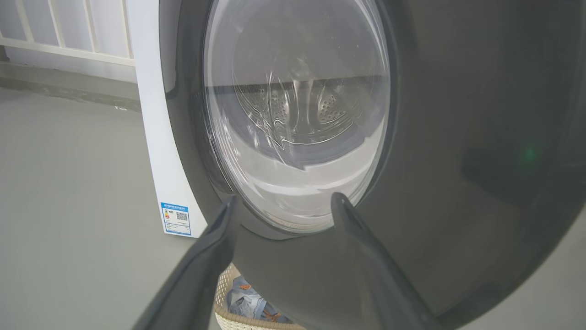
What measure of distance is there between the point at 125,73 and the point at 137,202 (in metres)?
0.978

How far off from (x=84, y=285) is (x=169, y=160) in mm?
318

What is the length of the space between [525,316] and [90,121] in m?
1.742

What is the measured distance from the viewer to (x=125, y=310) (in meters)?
0.436

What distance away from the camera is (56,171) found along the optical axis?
0.707m

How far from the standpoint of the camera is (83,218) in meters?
0.588

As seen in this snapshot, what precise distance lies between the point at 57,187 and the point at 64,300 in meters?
0.397

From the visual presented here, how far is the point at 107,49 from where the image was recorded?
1125 mm

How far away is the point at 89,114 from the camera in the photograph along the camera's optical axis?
3.448 feet

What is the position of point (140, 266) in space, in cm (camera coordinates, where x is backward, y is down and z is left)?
(-51.6, 24.8, 35.0)

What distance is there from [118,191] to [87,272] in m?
0.277

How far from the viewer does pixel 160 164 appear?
0.473 meters

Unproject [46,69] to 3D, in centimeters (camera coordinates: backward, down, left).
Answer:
(-122.9, -52.1, 140.9)

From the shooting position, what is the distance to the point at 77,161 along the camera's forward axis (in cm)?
76.9

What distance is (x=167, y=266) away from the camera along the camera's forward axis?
0.530 meters

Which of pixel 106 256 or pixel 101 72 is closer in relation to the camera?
pixel 106 256

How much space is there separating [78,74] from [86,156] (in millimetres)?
817

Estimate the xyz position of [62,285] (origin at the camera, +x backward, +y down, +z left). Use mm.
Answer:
(-444, 259, 475)

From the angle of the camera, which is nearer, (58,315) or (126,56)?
(58,315)

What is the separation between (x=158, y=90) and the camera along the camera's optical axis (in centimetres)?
39.8

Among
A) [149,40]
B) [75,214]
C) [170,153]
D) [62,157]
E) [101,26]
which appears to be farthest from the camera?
[101,26]

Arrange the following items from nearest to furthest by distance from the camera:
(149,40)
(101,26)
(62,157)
(149,40)
(62,157)
(101,26)

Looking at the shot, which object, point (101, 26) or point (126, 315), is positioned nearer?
point (126, 315)
